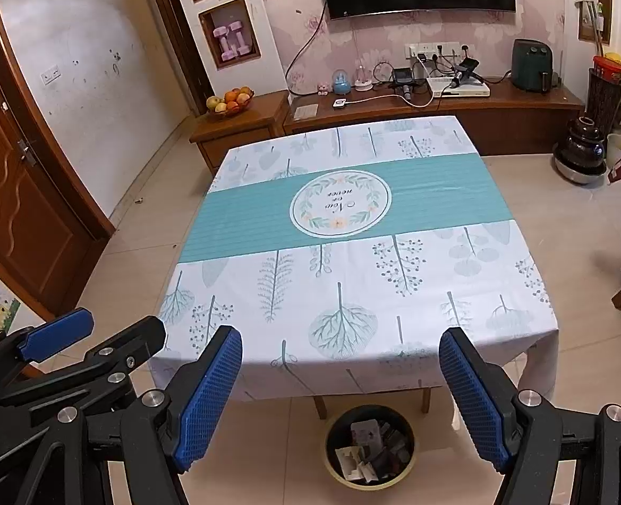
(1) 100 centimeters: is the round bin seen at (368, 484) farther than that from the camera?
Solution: no
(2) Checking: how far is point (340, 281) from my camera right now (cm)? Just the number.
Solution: 52.5
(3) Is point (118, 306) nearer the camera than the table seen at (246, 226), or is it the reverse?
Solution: table seen at (246, 226)
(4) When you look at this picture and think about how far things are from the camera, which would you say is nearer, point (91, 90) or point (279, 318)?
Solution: point (279, 318)
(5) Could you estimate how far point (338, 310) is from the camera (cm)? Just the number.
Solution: 48.8
